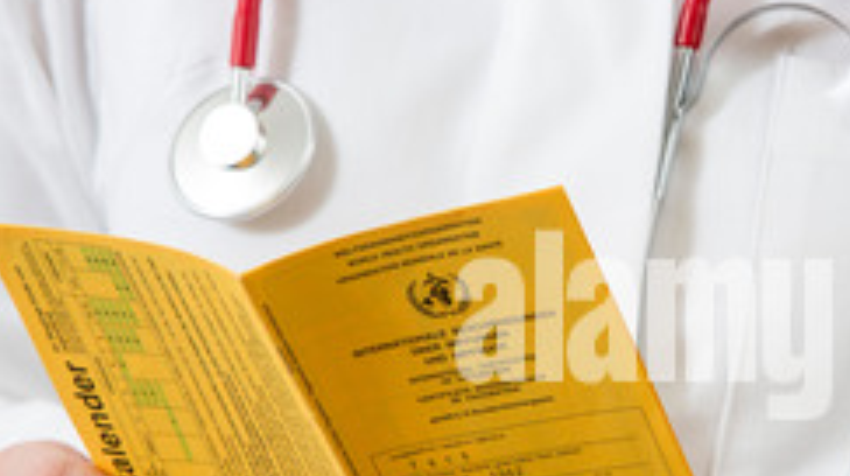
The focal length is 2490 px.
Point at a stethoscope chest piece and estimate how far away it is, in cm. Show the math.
Location: (243, 152)
Edges: (187, 201), (302, 99)
Span in pixels = √((302 - 187)² + (201 - 99)²) = 154 px
True span ≈ 4.7 cm
Depth = focal length · true span / span in pixels = 2490 · 4.7 / 154 = 76.0 cm
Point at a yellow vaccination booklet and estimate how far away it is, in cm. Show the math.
Location: (369, 386)
Edges: (33, 337), (676, 442)
Span in pixels = √((676 - 33)² + (442 - 337)²) = 652 px
True span ≈ 16.8 cm
Depth = focal length · true span / span in pixels = 2490 · 16.8 / 652 = 64.2 cm
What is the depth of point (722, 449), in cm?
75.1
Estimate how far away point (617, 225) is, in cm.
74.1
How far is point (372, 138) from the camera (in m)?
0.763
